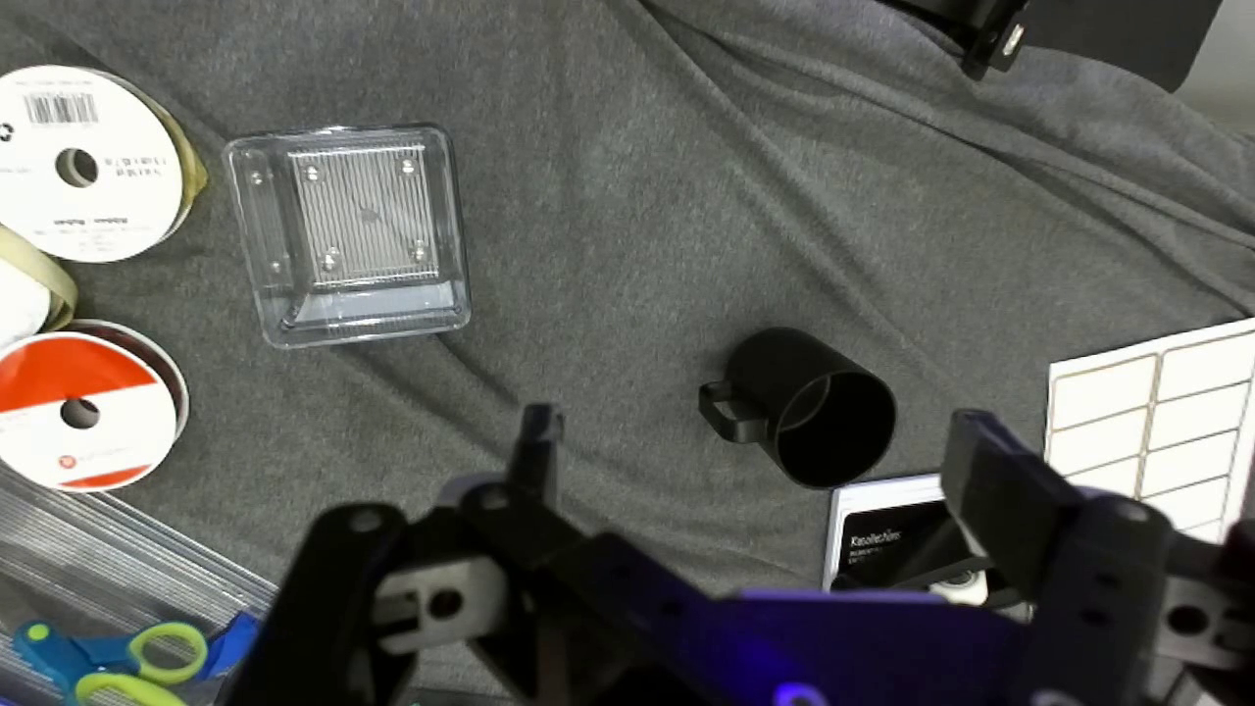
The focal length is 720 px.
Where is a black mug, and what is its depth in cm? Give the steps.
Position in the image: (785, 378)
Edges: (727, 362), (882, 457)
Apparent size = sqrt((882 - 727)^2 + (457 - 362)^2) = 182 px
True size ≈ 12.6 cm
Distance from the camera = focal length * true size / apparent size = 720 * 12.6 / 182 = 49.8 cm
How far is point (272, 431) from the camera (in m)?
0.47
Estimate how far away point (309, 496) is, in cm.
49.5
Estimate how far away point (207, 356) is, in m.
0.45
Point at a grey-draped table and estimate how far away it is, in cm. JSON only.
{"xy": [609, 196], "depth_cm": 47.2}
